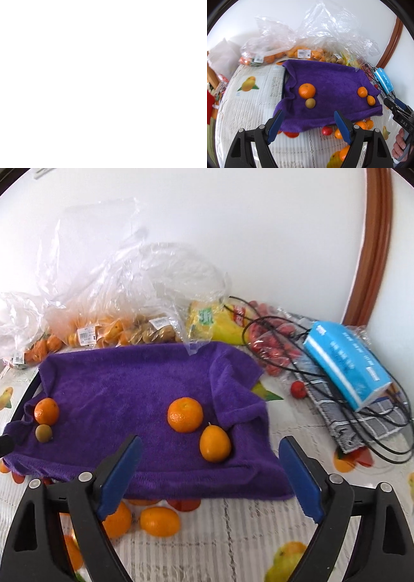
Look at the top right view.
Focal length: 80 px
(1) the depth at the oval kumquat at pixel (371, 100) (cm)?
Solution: roughly 22.1 cm
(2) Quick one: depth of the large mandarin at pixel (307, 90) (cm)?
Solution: roughly 19.0 cm
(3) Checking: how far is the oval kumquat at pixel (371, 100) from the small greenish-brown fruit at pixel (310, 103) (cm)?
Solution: roughly 22.3 cm
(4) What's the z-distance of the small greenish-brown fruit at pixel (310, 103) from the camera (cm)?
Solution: roughly 18.3 cm
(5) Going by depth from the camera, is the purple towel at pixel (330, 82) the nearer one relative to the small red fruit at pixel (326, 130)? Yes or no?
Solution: no
